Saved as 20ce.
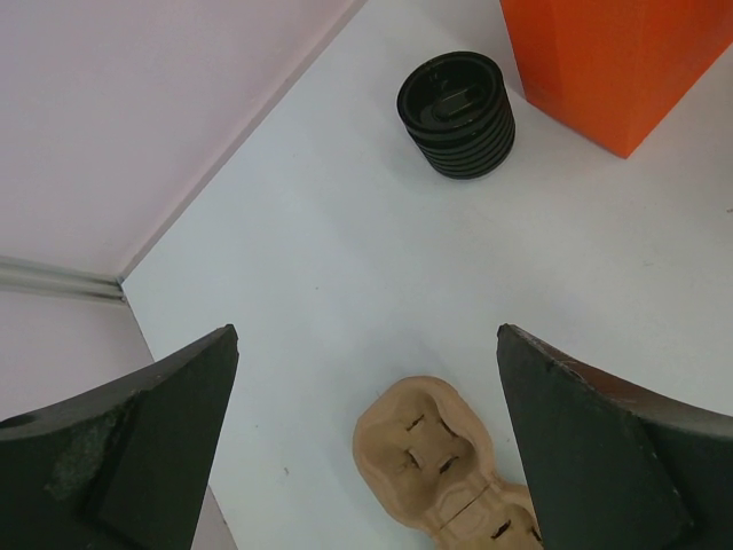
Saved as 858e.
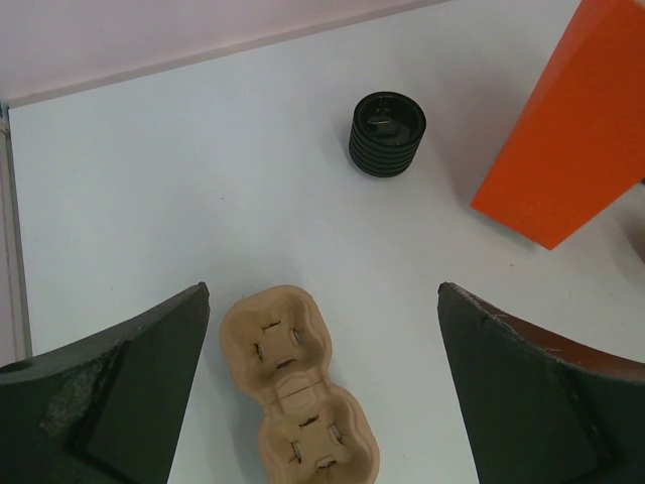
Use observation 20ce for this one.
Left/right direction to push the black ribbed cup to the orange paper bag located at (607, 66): right.
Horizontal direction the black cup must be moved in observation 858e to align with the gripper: left.
